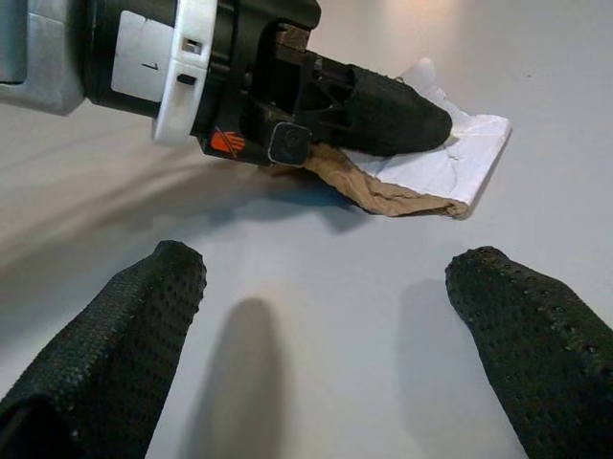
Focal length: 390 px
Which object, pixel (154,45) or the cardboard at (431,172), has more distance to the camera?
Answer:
The cardboard at (431,172)
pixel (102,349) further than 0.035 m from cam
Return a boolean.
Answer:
True
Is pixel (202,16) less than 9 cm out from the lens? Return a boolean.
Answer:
False
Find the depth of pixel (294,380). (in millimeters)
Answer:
Roughly 104 mm
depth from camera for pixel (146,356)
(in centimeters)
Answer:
Roughly 6.9 cm
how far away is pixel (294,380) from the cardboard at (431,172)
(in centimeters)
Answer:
Roughly 9.8 cm
